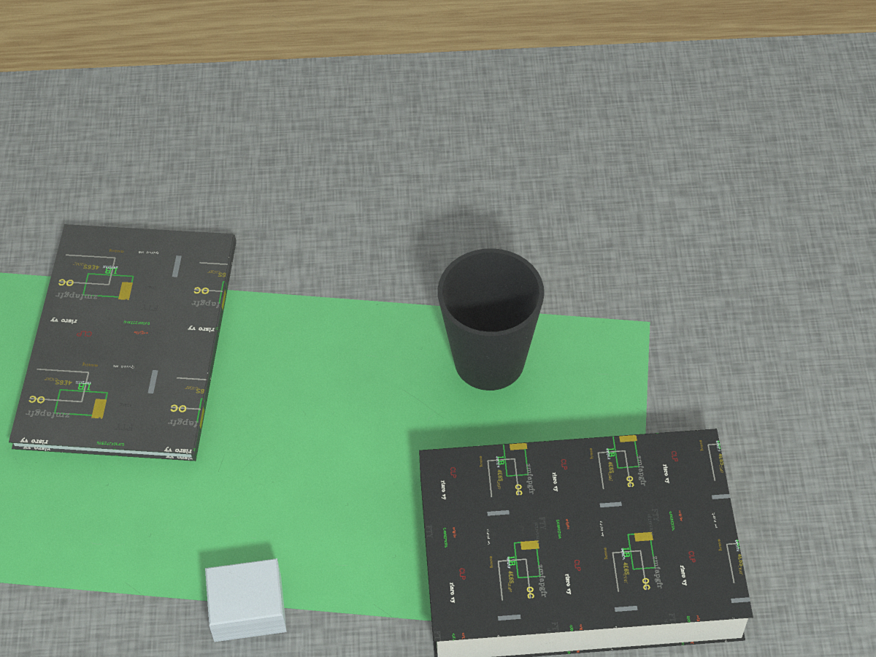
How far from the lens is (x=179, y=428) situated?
1.060m

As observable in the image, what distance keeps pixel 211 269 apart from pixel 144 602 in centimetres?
23.8

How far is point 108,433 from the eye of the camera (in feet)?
3.472

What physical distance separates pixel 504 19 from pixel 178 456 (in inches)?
60.76

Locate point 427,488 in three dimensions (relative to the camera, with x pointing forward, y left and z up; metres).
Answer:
(1.006, 0.006, -0.096)

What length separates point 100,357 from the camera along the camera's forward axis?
42.92 inches

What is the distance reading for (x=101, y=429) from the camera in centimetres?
106.0

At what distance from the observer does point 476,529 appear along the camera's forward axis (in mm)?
990

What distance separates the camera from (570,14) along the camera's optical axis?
2.485 meters

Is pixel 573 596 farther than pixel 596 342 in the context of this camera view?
No

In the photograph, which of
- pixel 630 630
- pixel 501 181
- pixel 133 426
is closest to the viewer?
pixel 630 630

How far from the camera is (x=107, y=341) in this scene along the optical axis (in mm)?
1097

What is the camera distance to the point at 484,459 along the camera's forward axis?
101.6 cm

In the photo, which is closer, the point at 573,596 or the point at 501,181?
the point at 573,596

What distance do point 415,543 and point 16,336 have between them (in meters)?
0.305

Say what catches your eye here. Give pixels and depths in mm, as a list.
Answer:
- block [245, 600]: 976 mm
- cup [490, 306]: 1084 mm

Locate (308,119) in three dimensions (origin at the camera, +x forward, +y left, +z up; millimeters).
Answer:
(1212, 93, 150)

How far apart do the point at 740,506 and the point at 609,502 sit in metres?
0.091
